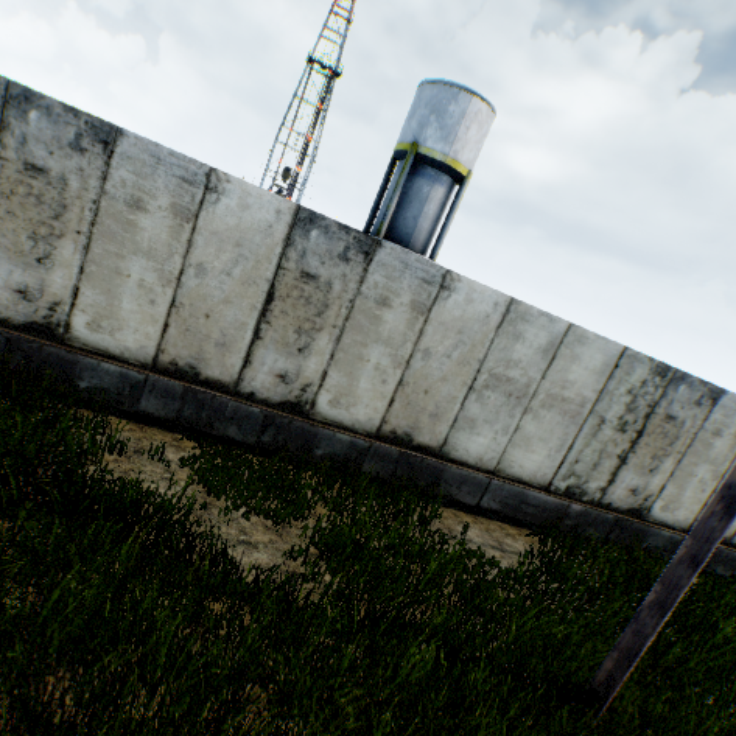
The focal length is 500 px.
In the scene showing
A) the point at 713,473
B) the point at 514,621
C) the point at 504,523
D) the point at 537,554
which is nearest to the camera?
the point at 514,621

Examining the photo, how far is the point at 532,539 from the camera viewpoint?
9.34m

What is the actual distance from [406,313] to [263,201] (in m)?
2.68

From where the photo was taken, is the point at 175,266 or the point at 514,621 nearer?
the point at 514,621

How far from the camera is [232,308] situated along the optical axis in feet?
23.4

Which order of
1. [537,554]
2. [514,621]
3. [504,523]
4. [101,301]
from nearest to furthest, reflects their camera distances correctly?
[514,621] → [101,301] → [537,554] → [504,523]

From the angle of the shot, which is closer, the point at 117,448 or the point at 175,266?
the point at 117,448

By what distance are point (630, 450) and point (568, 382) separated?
2134 millimetres

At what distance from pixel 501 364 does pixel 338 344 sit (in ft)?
9.28

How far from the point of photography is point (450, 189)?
85.6ft

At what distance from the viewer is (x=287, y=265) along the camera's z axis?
23.6ft

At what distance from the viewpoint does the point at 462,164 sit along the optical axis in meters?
25.3

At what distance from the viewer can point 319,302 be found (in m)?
7.46

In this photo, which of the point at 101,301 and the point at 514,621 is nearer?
the point at 514,621

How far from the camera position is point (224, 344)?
7254 millimetres

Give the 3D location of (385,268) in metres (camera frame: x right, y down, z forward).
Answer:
(0.23, -1.47, 7.57)

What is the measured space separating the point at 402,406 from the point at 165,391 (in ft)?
12.3

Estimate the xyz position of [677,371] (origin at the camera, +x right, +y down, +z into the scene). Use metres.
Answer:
(5.57, 0.09, 9.51)

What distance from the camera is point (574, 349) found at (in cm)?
882

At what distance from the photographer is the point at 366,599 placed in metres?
5.22

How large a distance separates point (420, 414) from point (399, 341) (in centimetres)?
134

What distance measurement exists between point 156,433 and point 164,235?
2.84 m

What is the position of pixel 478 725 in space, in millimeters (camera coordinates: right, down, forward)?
(882, 2877, 3920)
